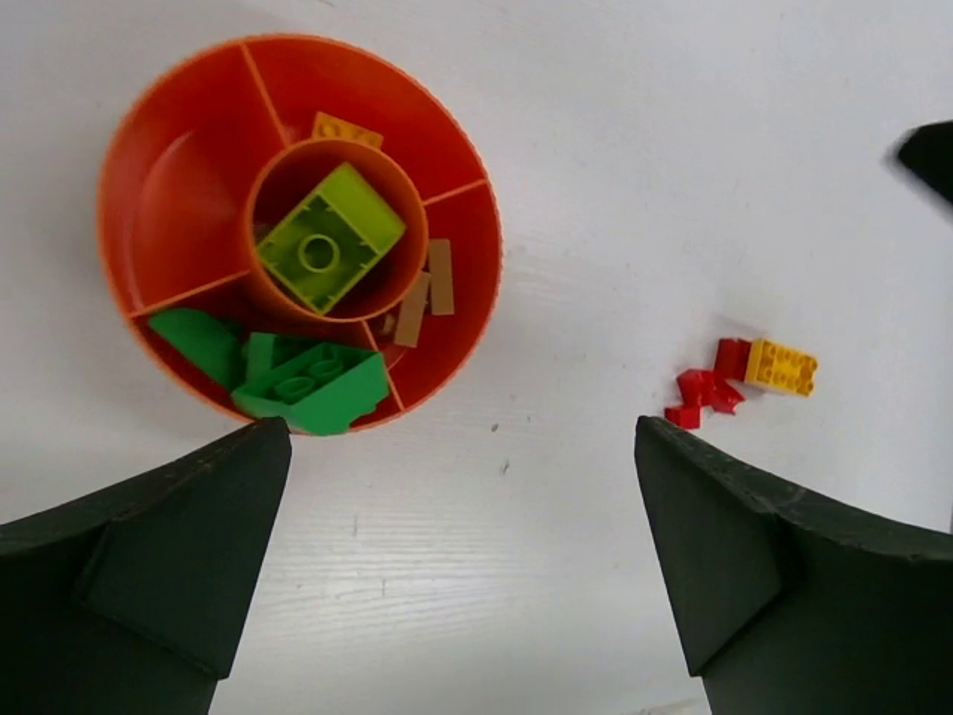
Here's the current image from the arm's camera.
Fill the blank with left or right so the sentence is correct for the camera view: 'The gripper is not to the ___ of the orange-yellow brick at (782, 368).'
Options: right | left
right
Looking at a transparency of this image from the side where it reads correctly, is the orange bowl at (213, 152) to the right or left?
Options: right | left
left
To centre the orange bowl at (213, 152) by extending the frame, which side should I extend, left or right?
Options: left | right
left
